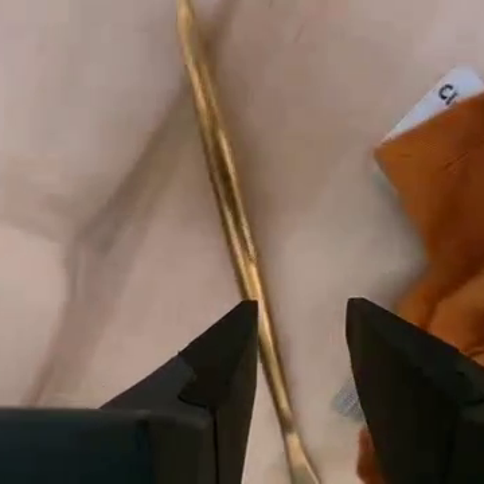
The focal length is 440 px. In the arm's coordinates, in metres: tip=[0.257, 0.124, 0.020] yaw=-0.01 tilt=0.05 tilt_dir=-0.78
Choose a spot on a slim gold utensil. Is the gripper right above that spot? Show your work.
Slim gold utensil: pixel (229, 214)
Spot straight below the gripper: (296, 279)
Offset right in the picture ≈ -0.019 m
Offset up in the picture ≈ 0.022 m
Picture right, in the arm's axes = (cos(yaw), sin(yaw)) = (cos(-0.01), sin(-0.01)) = (1.000, -0.010)
Picture up, in the arm's axes = (-sin(yaw), cos(yaw)) = (0.010, 1.000)
Move = offset right × picture right + offset up × picture up = -0.019 × (1.000, -0.010) + 0.022 × (0.010, 1.000) = (-0.019, 0.022) m
Target = tip + move = (0.257, 0.124) + (-0.019, 0.022) = (0.238, 0.146) m
Length of the move = √((-0.019)² + 0.022²) = 0.029 m
Lined up (within 0.02 m)? 0.029 ≥ 0.02, so no
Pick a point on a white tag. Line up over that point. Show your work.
White tag: pixel (451, 98)
Spot straight below the gripper: (296, 279)
Offset right in the picture ≈ 0.038 m
Offset up in the picture ≈ 0.052 m
Picture right, in the arm's axes = (cos(yaw), sin(yaw)) = (cos(-0.01), sin(-0.01)) = (1.000, -0.010)
Picture up, in the arm's axes = (-sin(yaw), cos(yaw)) = (0.010, 1.000)
Move = offset right × picture right + offset up × picture up = 0.038 × (1.000, -0.010) + 0.052 × (0.010, 1.000) = (0.039, 0.052) m
Target = tip + move = (0.257, 0.124) + (0.039, 0.052) = (0.296, 0.176) m
Length of the move = √(0.039² + 0.052²) = 0.065 m
Lined up before the move (within 0.02 m)? 0.065 ≥ 0.02, so no
